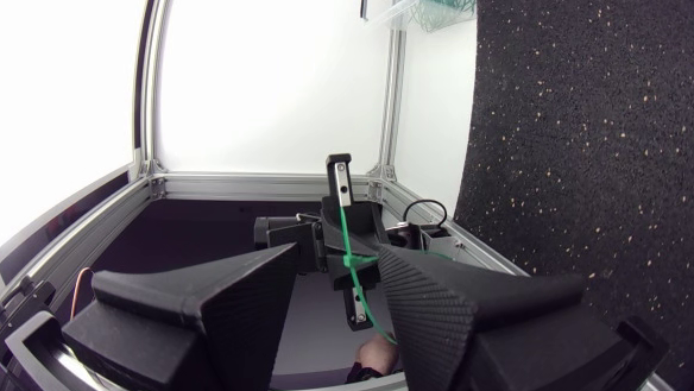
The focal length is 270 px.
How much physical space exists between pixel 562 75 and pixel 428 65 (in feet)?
1.33

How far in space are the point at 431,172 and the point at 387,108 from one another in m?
0.28

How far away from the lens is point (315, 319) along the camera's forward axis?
1592mm

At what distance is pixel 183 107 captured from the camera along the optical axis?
25.86 inches

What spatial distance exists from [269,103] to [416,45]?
1.502 ft

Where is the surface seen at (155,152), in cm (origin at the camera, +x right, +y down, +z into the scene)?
(-58.5, -12.2, 66.6)

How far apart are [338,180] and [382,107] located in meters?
0.65

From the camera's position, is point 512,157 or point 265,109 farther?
point 265,109

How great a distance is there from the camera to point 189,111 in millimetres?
665

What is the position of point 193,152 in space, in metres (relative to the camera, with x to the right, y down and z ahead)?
(-0.459, -0.122, 0.706)

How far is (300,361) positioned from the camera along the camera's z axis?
1.24 metres

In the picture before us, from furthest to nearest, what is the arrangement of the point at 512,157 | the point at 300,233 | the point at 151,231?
the point at 151,231 → the point at 512,157 → the point at 300,233

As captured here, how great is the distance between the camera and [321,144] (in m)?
0.81

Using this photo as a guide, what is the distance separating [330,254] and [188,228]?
2.70m

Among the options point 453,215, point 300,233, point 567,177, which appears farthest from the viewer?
point 453,215

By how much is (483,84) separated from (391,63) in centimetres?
39.7

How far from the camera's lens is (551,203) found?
30.9 cm

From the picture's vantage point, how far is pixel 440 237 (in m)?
0.51

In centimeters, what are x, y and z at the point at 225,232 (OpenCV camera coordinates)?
(-119.7, 37.6, 246.4)

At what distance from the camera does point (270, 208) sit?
9.383ft

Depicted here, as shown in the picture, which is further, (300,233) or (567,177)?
(567,177)

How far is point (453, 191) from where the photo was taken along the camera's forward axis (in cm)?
56.1

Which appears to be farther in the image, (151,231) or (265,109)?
(151,231)
